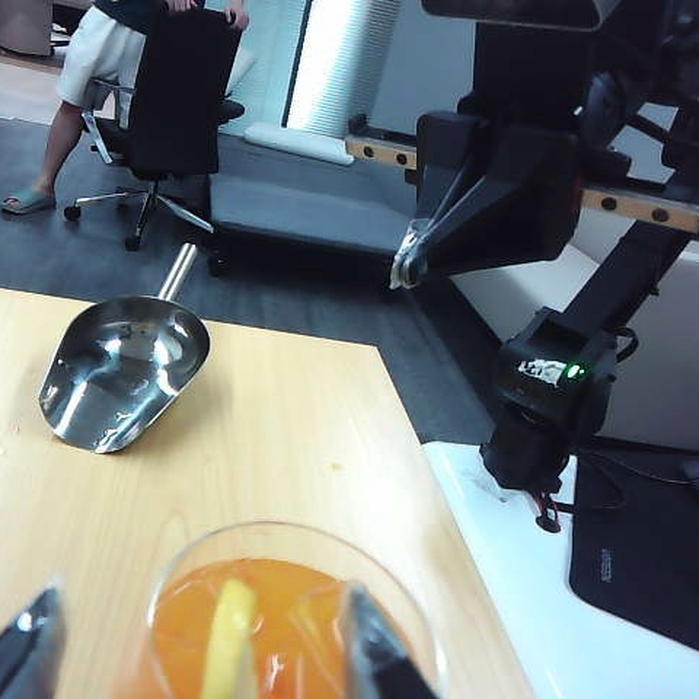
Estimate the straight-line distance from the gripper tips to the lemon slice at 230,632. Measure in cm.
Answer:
Estimated at 5.6 centimeters.
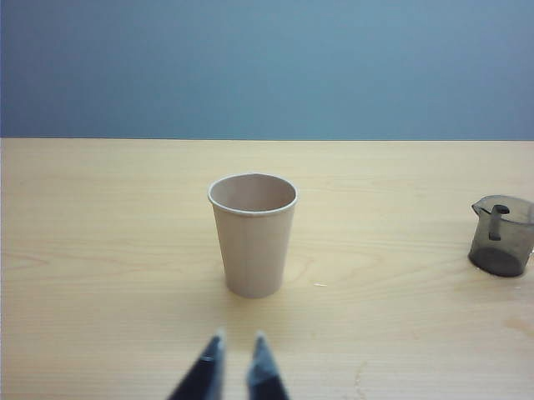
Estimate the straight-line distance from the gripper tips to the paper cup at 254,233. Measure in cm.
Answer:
Estimated at 20.0 centimeters.
